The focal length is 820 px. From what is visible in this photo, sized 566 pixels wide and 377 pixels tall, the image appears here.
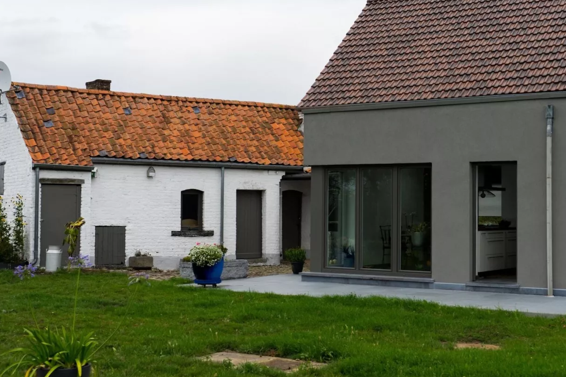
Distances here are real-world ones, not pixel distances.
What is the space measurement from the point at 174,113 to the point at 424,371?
60.2ft

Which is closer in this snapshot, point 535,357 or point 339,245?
point 535,357

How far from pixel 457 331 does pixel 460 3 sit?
42.0 ft

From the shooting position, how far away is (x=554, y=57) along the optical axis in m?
17.8

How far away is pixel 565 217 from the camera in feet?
46.3

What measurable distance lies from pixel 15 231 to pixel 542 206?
1338cm

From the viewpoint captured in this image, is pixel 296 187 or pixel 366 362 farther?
pixel 296 187

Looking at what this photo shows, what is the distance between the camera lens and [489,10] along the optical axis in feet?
66.9

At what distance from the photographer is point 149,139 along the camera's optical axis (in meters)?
23.4

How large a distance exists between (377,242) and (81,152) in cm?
922

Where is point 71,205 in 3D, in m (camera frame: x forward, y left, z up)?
(21.49, 5.51, -0.44)

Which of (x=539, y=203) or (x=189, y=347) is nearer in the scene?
(x=189, y=347)

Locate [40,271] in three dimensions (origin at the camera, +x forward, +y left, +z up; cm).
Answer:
(2013, 590, -202)

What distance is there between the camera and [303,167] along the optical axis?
24830mm

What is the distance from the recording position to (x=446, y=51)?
62.8ft

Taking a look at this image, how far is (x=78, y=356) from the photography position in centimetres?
672

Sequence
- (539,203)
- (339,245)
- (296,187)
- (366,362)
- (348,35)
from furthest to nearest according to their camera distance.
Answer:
(296,187) > (348,35) > (339,245) > (539,203) > (366,362)

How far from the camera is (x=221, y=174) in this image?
23673mm

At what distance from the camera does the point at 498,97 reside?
14.8m

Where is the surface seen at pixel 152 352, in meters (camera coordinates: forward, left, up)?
(9.14, 1.45, -1.82)

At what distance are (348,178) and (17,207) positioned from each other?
9.44 meters

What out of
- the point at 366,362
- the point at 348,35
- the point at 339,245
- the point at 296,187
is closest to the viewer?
the point at 366,362

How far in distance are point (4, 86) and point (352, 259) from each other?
440 inches
